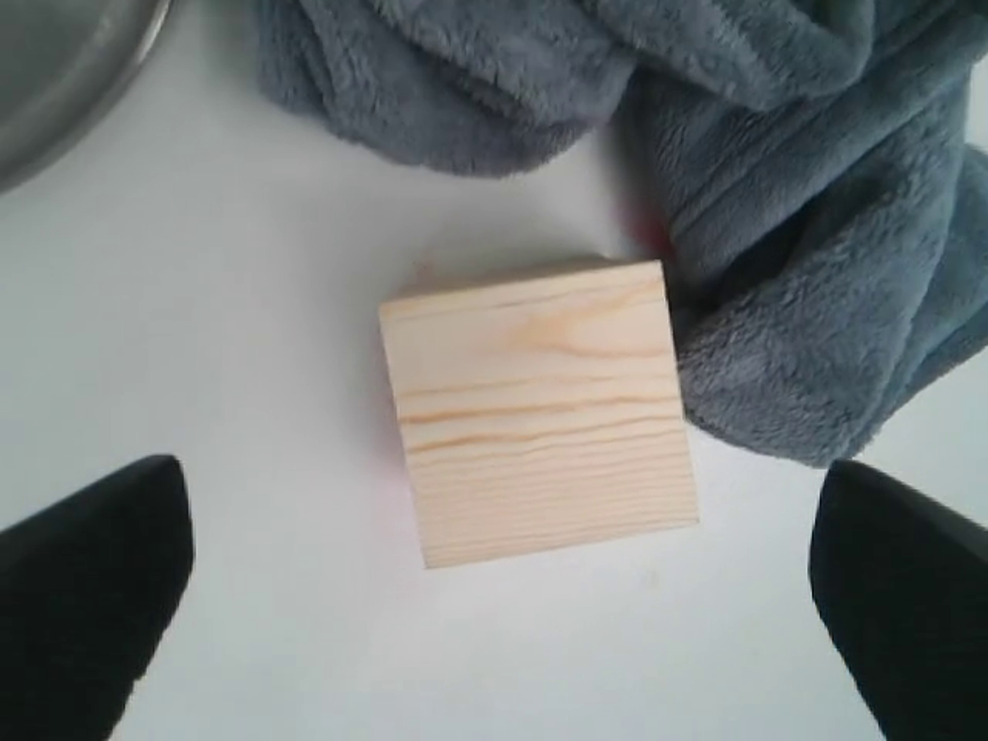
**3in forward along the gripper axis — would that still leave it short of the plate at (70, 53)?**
Yes

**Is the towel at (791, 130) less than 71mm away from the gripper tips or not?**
No

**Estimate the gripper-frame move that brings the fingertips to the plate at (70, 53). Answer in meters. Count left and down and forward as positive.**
(+0.147, -0.074, +0.187)

